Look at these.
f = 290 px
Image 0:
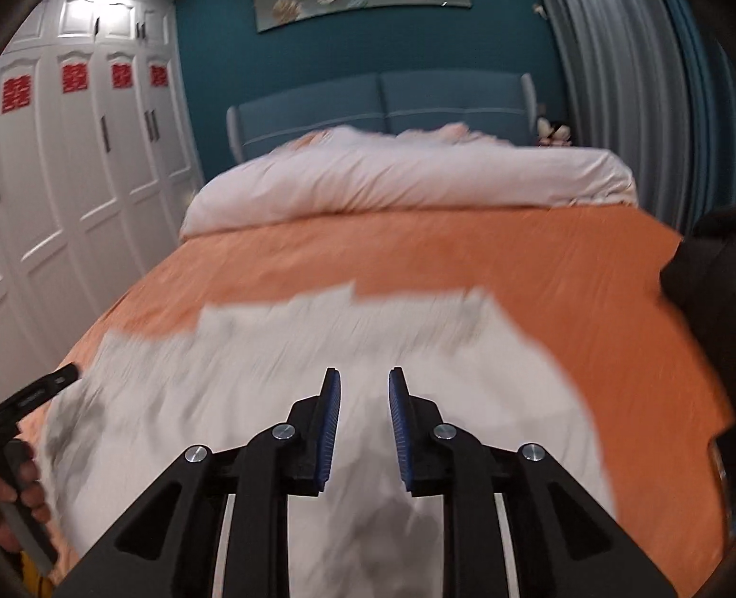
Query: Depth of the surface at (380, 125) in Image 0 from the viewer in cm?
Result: Close to 141.8 cm.
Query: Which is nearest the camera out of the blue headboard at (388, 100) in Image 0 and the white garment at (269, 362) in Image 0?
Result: The white garment is the nearer one.
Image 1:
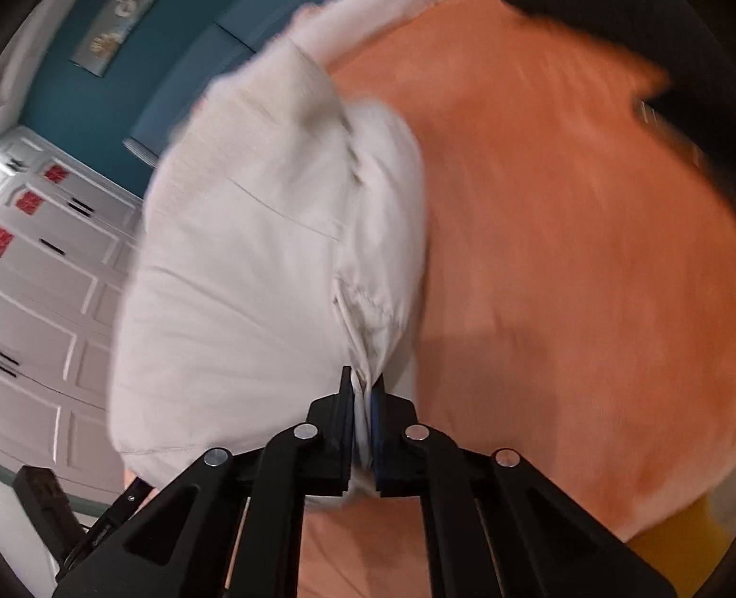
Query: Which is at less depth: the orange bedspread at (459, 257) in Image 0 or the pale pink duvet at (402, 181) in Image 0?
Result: It looks like the orange bedspread is nearer.
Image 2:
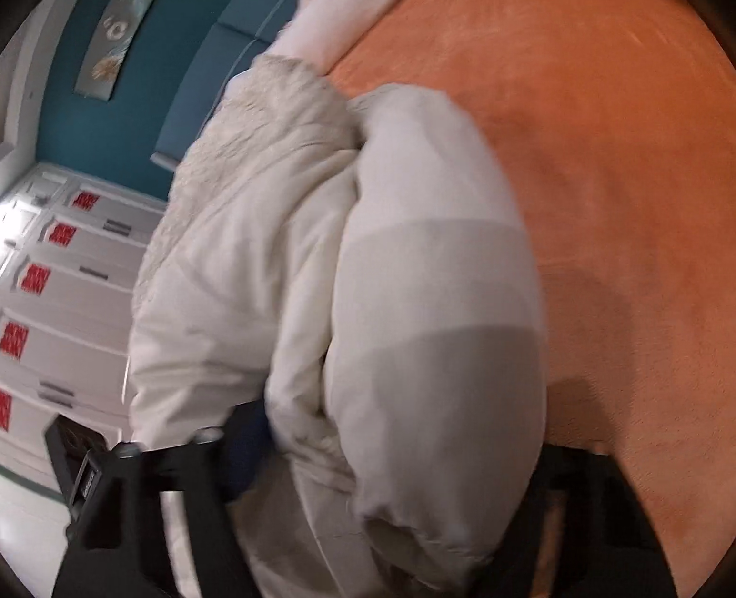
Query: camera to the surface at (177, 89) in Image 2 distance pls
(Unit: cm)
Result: Around 106.4 cm.
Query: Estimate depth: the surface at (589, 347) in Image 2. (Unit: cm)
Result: It's 7.4 cm away.
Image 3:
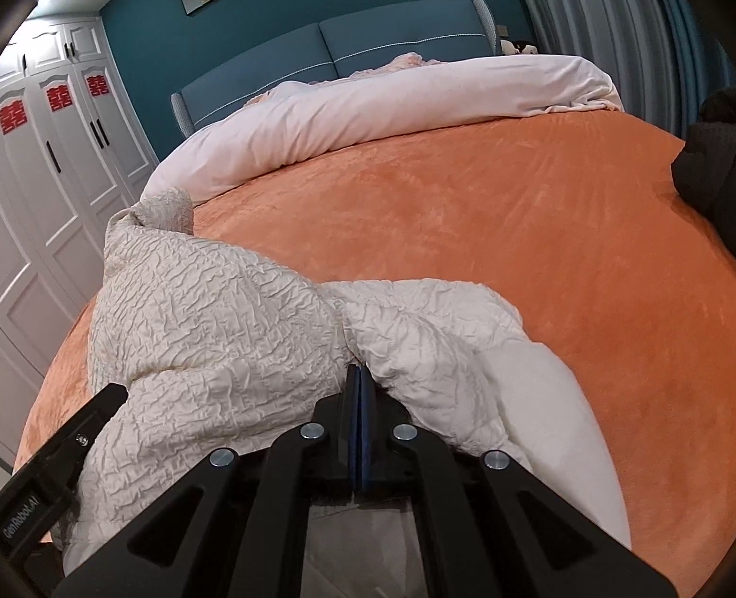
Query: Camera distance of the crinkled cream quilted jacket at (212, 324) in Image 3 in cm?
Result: Around 10.1 cm.
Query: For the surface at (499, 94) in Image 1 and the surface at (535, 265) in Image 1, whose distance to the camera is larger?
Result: The surface at (499, 94) in Image 1 is the more distant one.
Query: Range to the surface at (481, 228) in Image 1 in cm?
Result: Roughly 14.2 cm.
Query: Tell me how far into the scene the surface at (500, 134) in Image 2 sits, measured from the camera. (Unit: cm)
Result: Close to 12.4 cm.
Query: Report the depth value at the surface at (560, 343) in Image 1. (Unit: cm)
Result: Depth: 9.7 cm.
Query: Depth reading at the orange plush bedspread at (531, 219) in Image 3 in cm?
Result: Estimated at 24.3 cm.
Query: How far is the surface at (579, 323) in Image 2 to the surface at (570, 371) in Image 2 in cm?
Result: About 1.6 cm.
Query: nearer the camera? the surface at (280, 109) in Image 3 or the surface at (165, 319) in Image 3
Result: The surface at (165, 319) in Image 3.
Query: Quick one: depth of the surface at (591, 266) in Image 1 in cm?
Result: Its depth is about 9.8 cm.
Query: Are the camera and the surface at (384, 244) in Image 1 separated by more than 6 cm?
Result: Yes.
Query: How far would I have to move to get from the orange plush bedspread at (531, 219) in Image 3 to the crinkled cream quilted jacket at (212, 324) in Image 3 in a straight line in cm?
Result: Around 27.4 cm, point to point.
